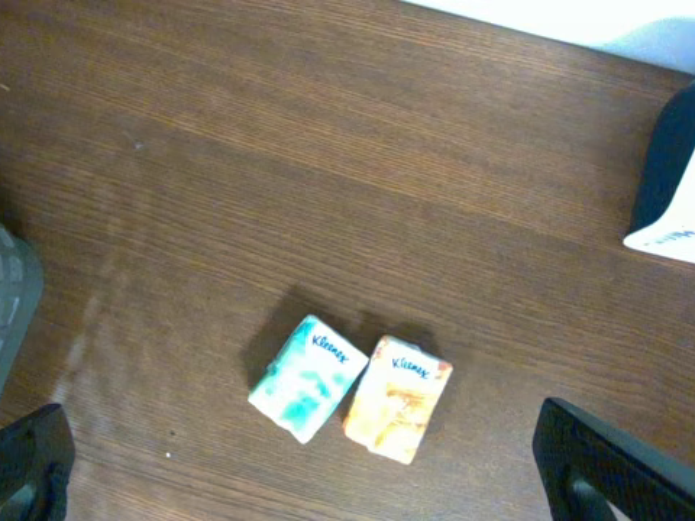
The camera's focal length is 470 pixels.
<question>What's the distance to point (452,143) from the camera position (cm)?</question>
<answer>Maybe 37.4 cm.</answer>
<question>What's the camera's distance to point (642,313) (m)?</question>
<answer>Maybe 0.369 m.</answer>
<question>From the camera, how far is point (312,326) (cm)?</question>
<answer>33.3 cm, roughly.</answer>
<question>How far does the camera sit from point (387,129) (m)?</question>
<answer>0.374 m from the camera.</answer>
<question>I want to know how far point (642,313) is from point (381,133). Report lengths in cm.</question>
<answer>The distance is about 23.8 cm.</answer>
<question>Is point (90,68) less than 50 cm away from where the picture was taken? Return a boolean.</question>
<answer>true</answer>
